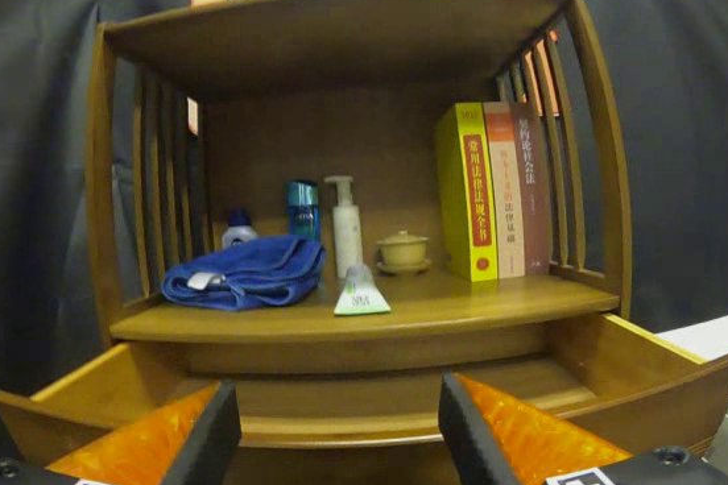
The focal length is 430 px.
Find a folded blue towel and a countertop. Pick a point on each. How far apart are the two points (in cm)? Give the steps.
Folded blue towel: at (248, 272), depth: about 51.0 cm
Countertop: at (455, 297), depth: about 49.9 cm
Gap in the image plane: about 25.2 cm
Depth gap = 51.0 - 49.9 = 1.1 cm
Total distance = sqrt(gap in the image plane^2 + depth gap^2) = sqrt(25.2^2 + 1.1^2) = 25.2 cm
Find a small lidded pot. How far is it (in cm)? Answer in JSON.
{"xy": [402, 251], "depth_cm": 66.9}
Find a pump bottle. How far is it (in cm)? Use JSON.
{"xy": [344, 223], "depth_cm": 69.3}
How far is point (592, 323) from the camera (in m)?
0.400
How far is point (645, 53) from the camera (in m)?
1.006
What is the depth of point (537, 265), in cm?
55.7
